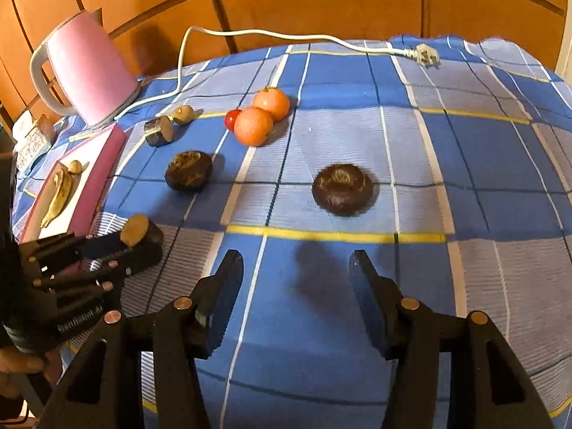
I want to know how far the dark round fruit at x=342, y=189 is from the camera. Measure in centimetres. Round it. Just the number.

17

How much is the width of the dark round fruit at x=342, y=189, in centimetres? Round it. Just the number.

4

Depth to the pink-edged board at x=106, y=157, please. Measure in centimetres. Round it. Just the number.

26

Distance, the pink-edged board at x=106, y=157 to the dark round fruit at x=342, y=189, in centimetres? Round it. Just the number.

30

